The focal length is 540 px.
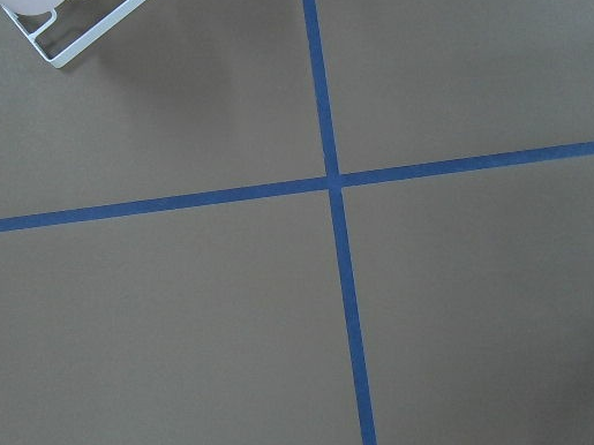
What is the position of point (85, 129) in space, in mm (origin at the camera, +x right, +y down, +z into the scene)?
(-165, -73, 414)

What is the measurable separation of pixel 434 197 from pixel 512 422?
16.9cm

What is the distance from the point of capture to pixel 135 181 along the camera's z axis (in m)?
0.410

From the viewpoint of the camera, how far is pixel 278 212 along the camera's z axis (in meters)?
0.404

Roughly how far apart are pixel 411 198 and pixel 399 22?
0.138 meters

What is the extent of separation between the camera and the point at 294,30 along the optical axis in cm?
41.5

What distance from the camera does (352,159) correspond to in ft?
1.330

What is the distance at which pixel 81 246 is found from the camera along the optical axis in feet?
1.335

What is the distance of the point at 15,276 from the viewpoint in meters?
0.407

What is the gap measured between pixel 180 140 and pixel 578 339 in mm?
327

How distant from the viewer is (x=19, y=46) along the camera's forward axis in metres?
0.422

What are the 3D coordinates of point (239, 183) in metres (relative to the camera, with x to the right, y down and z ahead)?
(-0.044, -0.029, 0.407)

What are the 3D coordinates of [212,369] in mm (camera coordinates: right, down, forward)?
(-62, 108, 396)

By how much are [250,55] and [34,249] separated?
0.224 metres

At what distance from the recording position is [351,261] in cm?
39.9

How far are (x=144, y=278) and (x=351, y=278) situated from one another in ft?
0.508

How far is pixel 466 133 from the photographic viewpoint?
0.404 metres

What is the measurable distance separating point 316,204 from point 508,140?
0.495 ft
